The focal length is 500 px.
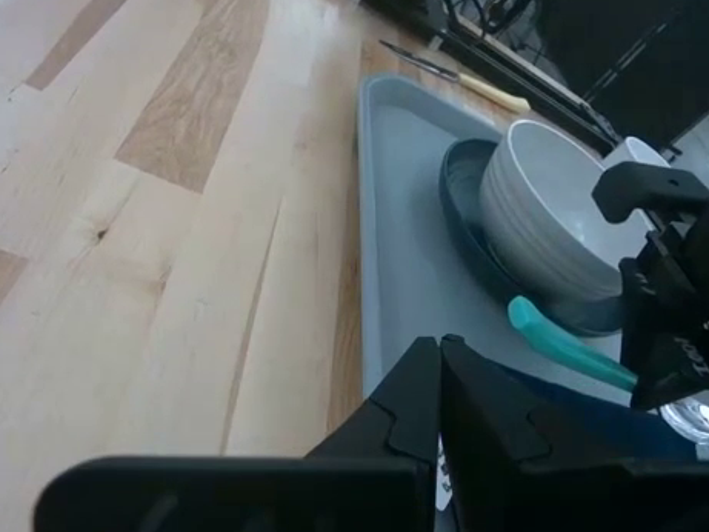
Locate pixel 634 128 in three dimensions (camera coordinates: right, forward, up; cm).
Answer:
(209.3, 358.2, 102.9)

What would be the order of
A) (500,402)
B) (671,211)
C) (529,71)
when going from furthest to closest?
(529,71) > (671,211) > (500,402)

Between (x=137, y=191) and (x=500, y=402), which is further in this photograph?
(x=137, y=191)

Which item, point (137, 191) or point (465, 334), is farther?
point (465, 334)

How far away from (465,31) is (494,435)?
2.191 ft

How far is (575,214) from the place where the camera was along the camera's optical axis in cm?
41.4

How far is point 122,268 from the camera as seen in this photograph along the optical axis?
0.749ft

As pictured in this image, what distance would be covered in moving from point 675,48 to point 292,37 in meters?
3.89

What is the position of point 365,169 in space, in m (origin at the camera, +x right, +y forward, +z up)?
(0.008, 0.332, 0.064)

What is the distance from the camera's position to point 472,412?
7.4 cm

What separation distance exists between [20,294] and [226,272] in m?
0.09

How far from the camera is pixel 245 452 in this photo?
0.20 metres

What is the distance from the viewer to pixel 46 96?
0.869 feet

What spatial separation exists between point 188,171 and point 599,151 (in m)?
0.63

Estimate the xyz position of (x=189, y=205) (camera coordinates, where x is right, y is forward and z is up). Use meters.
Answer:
(-0.086, 0.269, 0.032)

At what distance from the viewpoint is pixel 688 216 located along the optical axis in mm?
249

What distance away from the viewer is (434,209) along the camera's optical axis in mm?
383

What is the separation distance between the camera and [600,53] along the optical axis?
348.2 cm

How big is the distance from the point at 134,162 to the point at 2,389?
0.13 m

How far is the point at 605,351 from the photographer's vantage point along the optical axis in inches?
15.25

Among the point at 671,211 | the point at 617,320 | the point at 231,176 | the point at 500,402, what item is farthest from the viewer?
the point at 617,320

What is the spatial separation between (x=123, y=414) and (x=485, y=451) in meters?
0.17

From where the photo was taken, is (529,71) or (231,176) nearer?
(231,176)
